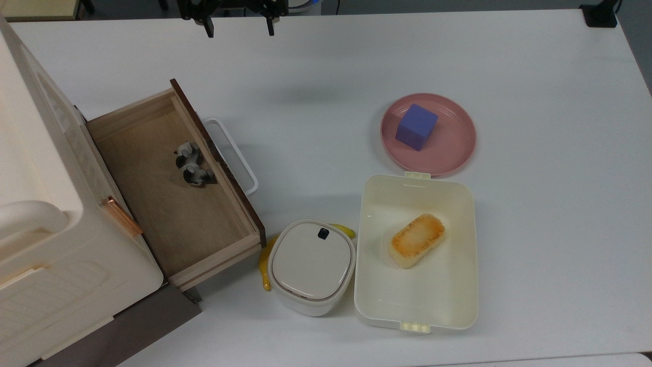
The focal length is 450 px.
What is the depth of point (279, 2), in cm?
61.8
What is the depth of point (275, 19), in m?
0.66
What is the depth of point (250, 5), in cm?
61.6
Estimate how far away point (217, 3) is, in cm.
60.9
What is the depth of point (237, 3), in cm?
62.1
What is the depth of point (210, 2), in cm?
60.8
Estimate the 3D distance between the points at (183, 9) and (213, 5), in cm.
4.7
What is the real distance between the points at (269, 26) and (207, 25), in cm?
9.0
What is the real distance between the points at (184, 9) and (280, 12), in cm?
13.2
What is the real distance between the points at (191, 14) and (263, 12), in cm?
10.3
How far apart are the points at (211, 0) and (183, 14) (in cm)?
5.4
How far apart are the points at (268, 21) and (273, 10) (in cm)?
2.0
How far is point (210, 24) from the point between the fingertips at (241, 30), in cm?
4.6
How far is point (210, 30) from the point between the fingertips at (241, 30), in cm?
4.6
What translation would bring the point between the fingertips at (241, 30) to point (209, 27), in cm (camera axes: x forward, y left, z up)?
-2.0, 4.3, -0.3
